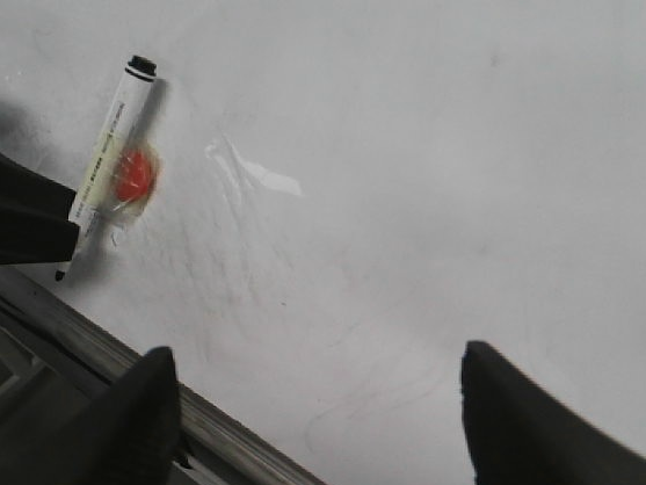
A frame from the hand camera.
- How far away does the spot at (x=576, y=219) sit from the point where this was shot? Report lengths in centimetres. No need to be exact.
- 22 cm
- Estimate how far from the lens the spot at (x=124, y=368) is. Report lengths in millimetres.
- 331 mm
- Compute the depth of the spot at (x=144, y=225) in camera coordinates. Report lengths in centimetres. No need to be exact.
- 33 cm
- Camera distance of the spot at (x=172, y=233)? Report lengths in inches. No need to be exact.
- 13 in
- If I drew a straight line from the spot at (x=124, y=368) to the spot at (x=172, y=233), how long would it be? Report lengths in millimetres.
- 84 mm
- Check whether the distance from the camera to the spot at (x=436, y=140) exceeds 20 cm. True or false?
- True
